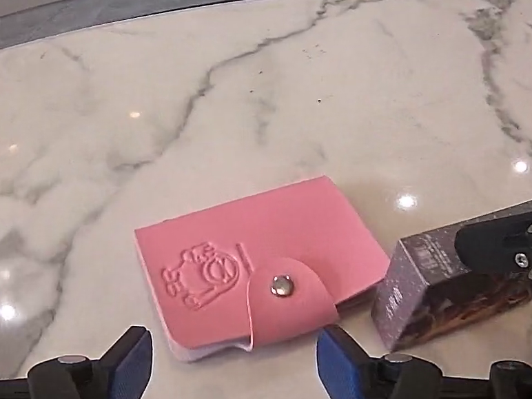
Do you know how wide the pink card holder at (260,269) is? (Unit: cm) 10.2
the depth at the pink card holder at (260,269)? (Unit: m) 0.218
